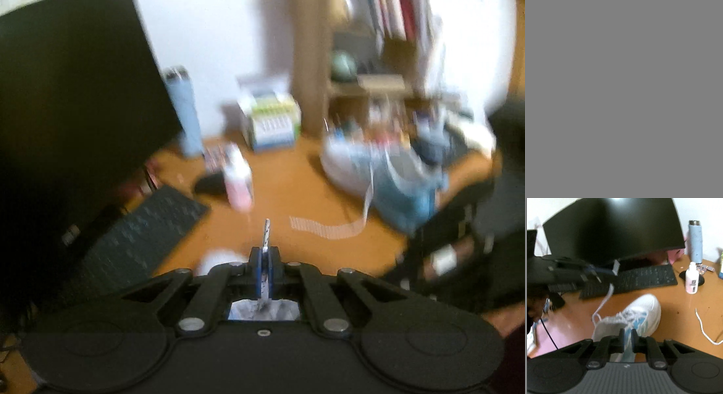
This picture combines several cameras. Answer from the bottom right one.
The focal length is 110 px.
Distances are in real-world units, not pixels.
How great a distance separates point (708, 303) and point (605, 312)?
1.184ft

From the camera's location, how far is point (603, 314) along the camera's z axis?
402 millimetres

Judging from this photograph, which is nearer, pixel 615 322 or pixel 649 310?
pixel 615 322

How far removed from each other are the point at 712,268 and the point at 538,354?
0.88m

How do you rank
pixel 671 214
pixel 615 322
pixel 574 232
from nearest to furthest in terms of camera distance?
1. pixel 615 322
2. pixel 671 214
3. pixel 574 232

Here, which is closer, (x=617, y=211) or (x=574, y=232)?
(x=617, y=211)

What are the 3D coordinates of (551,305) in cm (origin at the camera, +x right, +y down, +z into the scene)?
(-41.6, 4.5, 53.9)

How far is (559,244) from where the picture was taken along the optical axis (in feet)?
1.29

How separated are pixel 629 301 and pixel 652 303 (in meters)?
0.13

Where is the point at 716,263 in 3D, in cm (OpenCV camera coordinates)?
(46.5, -17.6, 41.8)

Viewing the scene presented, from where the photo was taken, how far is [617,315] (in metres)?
0.25

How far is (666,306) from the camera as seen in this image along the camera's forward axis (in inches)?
13.30

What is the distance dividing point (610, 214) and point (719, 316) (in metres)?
0.49

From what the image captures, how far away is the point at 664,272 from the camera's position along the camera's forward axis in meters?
0.43

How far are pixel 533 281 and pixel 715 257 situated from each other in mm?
694

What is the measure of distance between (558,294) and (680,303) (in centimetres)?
56.4

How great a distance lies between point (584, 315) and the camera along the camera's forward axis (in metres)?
0.43

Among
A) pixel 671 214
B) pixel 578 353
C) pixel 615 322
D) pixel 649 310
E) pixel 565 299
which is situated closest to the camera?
pixel 578 353

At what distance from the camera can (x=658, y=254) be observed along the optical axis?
0.50m

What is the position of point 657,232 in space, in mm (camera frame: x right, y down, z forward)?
(116, -234, 351)

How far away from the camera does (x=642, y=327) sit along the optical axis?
0.767ft

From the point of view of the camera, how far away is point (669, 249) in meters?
0.38
